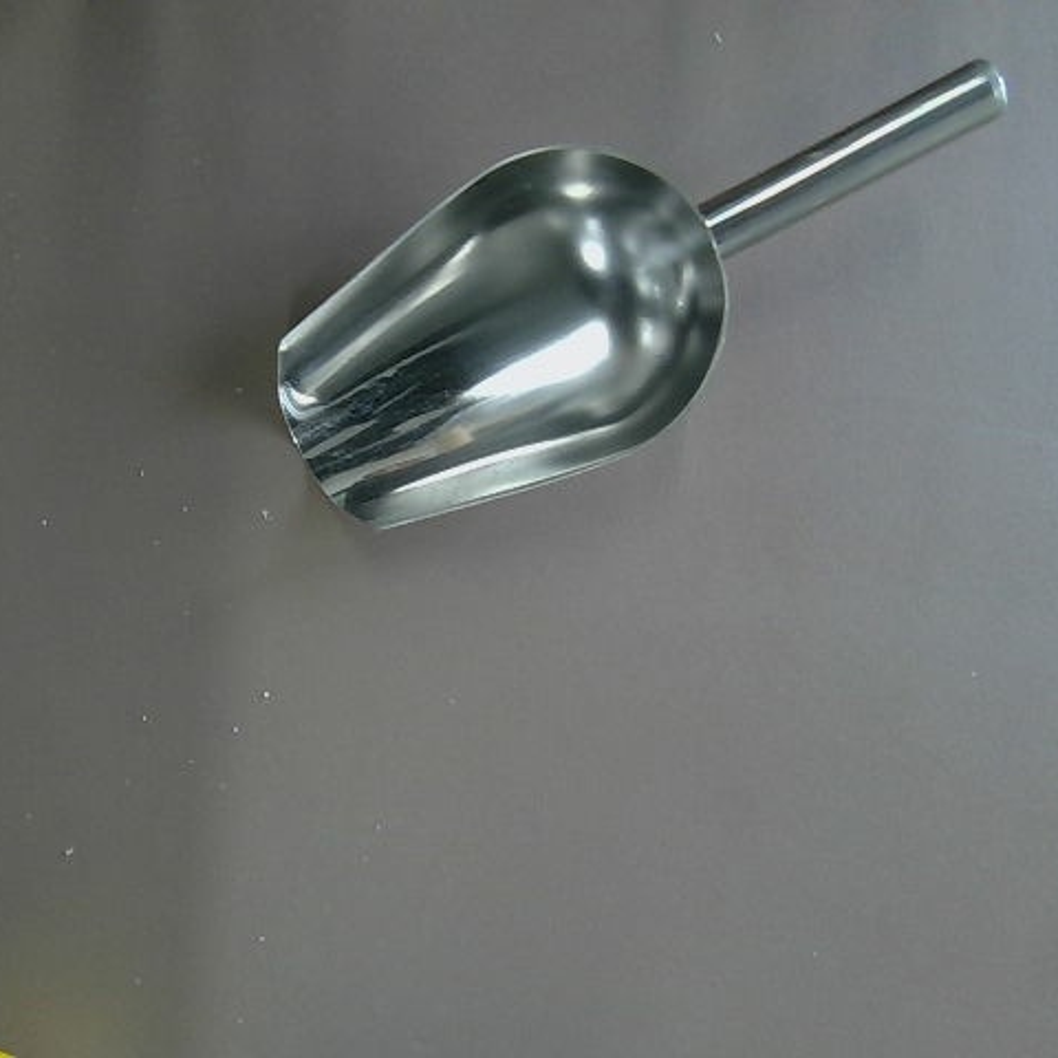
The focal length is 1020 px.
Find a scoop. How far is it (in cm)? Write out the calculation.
Pixel: (512, 333)
Opposite edges: (549, 149), (717, 350)
Size in the image = √((717 - 549)² + (350 - 149)²) = 262 px
Physical size ≈ 8.0 cm
Distance = focal length × physical size / size in the image = 1020 × 8.0 / 262 = 31.1 cm
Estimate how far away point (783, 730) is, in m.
0.363
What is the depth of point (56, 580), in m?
0.350
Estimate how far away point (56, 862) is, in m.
0.355
